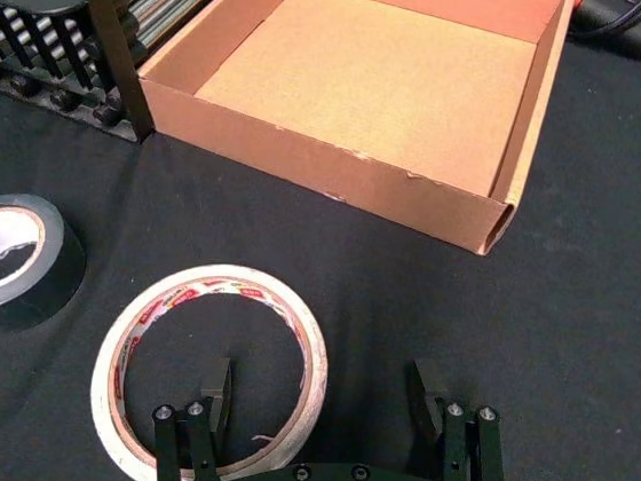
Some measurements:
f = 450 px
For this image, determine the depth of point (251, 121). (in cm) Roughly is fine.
22
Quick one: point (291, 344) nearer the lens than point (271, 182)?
Yes
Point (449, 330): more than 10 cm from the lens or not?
Yes
